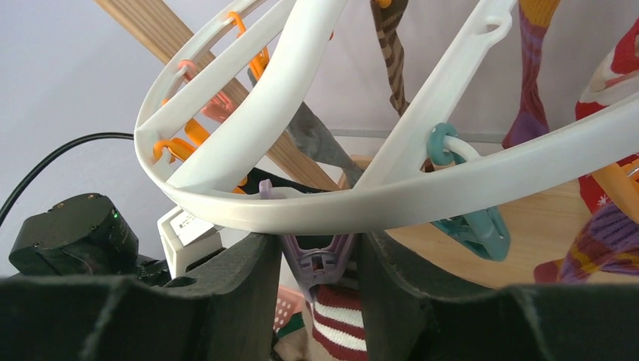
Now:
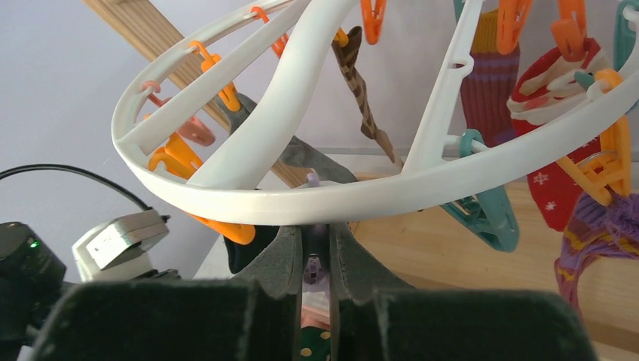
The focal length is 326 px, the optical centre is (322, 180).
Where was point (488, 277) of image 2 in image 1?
[488, 266]
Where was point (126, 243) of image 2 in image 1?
moved
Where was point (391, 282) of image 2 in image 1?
on the gripper
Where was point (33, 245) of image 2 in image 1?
moved
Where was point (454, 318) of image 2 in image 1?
on the gripper
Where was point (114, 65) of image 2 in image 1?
[99, 36]
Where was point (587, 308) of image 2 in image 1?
hidden
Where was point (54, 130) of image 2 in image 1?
[35, 106]
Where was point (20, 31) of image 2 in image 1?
out of view
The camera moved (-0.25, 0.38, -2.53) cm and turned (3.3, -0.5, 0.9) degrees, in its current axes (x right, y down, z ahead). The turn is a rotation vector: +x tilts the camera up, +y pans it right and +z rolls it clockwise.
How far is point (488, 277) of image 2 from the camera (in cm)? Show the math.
Same point in image 1: (488, 266)
Lens distortion: small
Without the rotation = (488, 266) rotated by (-3.3, 0.5, -0.9) degrees = (496, 284)
Shift in x = 496 - 488 = 8 px, too small to triangulate
Depth ≈ 51.1 cm
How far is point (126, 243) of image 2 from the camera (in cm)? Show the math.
Same point in image 1: it moved, so can't triangulate
Depth ≈ 23.7 cm
